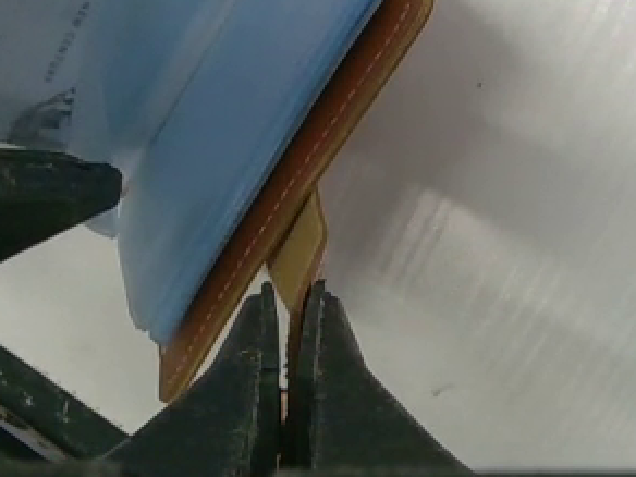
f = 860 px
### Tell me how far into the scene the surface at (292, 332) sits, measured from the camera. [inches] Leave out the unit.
5.0

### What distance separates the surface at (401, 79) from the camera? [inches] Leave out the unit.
8.3

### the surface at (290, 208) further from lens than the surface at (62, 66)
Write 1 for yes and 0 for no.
0

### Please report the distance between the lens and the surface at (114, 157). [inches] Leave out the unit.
8.1

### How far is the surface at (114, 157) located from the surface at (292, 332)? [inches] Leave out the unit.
3.8

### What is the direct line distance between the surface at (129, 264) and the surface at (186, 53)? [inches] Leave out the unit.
1.9

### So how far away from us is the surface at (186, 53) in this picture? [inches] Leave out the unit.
7.4

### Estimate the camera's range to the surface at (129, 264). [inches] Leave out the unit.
7.7

